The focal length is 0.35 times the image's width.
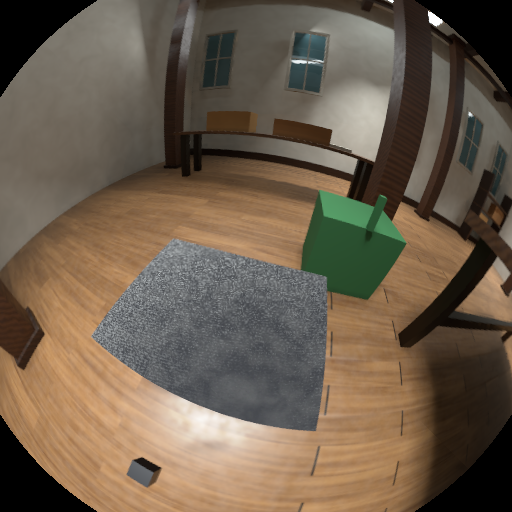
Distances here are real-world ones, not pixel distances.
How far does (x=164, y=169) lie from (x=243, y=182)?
1707 millimetres

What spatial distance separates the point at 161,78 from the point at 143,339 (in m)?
4.53

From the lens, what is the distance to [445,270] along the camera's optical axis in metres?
1.34

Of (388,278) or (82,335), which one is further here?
(388,278)

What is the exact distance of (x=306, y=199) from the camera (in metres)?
2.10

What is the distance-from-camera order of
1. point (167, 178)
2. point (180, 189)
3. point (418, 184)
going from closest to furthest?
1. point (180, 189)
2. point (167, 178)
3. point (418, 184)

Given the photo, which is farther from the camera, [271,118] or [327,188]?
[271,118]

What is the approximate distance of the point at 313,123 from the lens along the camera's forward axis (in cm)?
314.9

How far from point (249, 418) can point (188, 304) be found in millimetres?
272

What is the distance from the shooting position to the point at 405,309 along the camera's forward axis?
0.91m

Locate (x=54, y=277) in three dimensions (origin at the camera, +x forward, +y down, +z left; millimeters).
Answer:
(755, 164, 1540)

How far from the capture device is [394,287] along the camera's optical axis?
3.516 ft

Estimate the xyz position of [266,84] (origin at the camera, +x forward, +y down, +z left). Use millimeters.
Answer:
(2775, -3852, -236)

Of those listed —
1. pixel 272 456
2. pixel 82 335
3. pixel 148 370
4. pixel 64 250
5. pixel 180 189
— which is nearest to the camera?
pixel 148 370

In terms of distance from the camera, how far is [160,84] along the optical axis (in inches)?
84.21

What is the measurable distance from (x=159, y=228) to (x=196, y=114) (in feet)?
13.62

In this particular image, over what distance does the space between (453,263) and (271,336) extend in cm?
308.3

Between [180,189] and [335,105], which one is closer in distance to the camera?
[180,189]

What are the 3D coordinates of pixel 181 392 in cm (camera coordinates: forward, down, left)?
(23.6, 23.9, 13.0)

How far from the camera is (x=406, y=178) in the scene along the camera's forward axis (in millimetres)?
1019

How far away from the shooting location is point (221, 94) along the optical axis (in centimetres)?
309.6

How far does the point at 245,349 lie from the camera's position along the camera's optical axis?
1.050ft

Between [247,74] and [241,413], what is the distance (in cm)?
506.2
